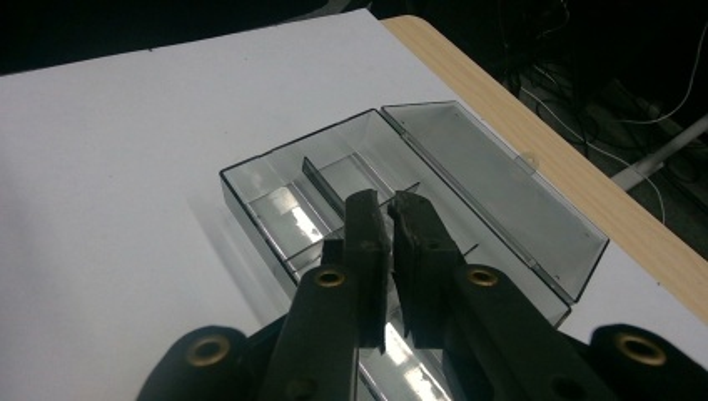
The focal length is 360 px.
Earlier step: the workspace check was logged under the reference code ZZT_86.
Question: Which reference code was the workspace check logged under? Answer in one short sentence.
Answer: The workspace check was logged under ZZT_86.

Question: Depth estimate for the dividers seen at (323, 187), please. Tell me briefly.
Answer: Its depth is about 262 mm.

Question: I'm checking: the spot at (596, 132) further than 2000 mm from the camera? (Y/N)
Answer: N.

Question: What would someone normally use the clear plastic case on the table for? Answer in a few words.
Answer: Storing and sorting small items

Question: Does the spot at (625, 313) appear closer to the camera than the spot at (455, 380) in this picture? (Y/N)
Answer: N.

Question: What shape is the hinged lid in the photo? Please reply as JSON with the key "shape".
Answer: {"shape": "rectangular"}

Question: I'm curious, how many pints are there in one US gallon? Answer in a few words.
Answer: Eight pints

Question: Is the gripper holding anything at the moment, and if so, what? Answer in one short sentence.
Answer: The gripper doesn't appear to be holding anything.

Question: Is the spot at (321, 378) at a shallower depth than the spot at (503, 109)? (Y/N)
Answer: Y.

